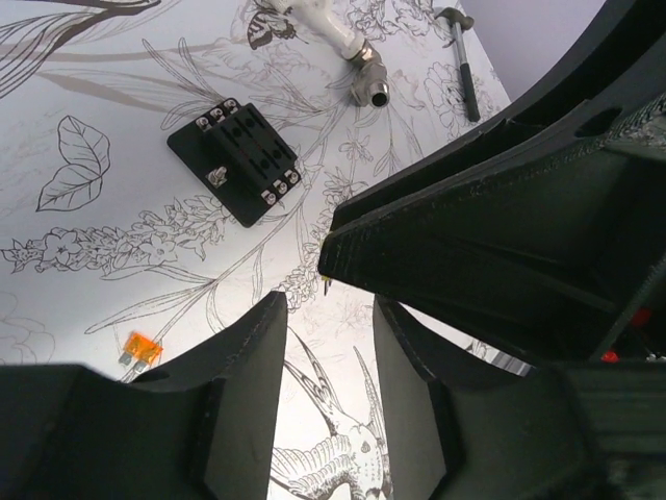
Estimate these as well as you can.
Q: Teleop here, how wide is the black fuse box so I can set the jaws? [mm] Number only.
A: 84
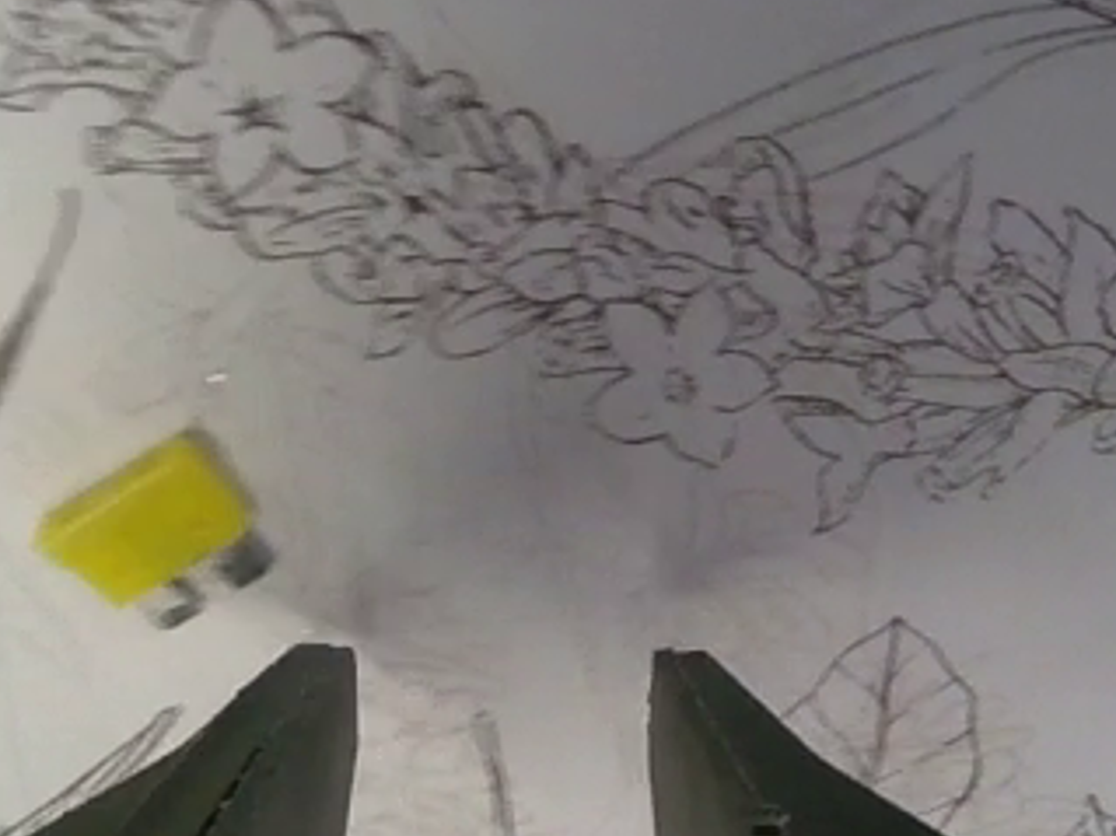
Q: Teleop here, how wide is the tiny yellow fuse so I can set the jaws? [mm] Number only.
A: 20
